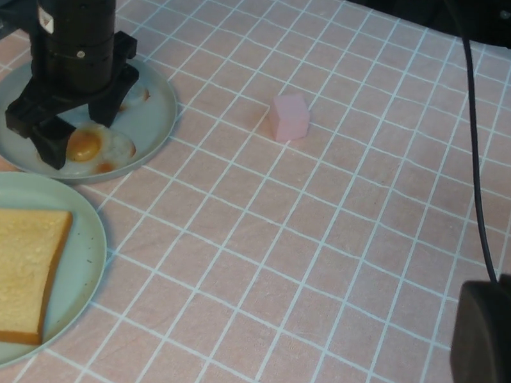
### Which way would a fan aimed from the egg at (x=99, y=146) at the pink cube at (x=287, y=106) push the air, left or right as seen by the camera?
Right

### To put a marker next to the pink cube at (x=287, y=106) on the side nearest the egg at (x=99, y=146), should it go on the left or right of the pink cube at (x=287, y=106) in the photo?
Left

